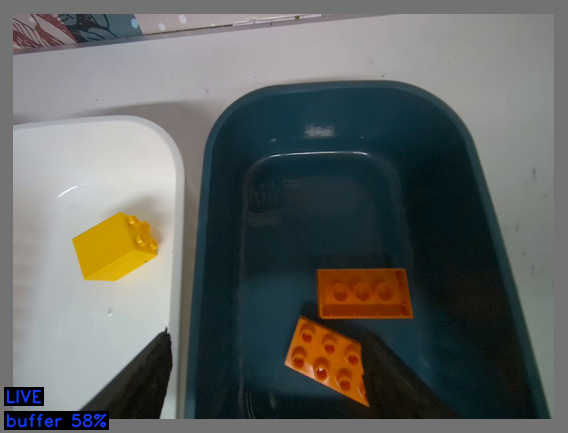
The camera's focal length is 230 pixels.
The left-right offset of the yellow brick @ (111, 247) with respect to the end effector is 11 cm left.
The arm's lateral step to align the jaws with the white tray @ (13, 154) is 19 cm left.
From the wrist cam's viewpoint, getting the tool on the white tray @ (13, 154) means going up.
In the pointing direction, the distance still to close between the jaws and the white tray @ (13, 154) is 11 cm.
